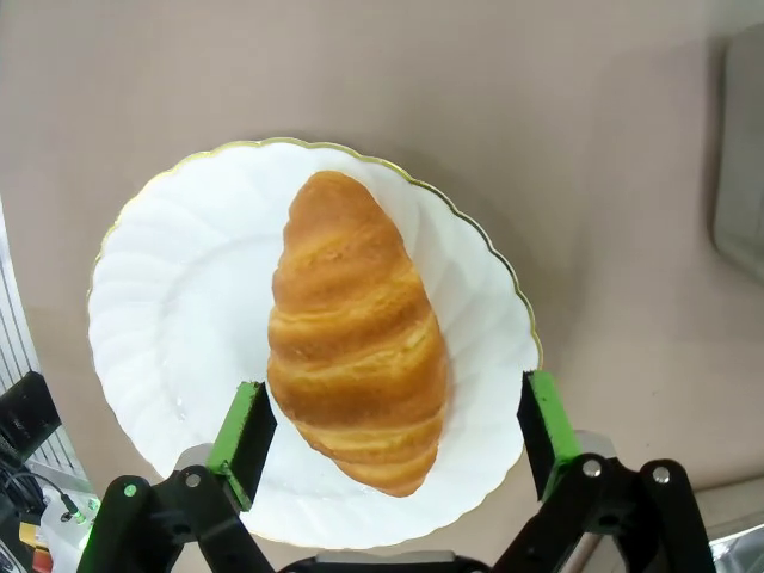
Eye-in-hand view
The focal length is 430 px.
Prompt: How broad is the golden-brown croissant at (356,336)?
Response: 2.5in

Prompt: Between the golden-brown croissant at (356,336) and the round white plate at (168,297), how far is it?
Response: 4.1in

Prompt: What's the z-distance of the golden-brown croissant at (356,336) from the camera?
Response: 5.5in

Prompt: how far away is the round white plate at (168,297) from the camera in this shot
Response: 7.3in

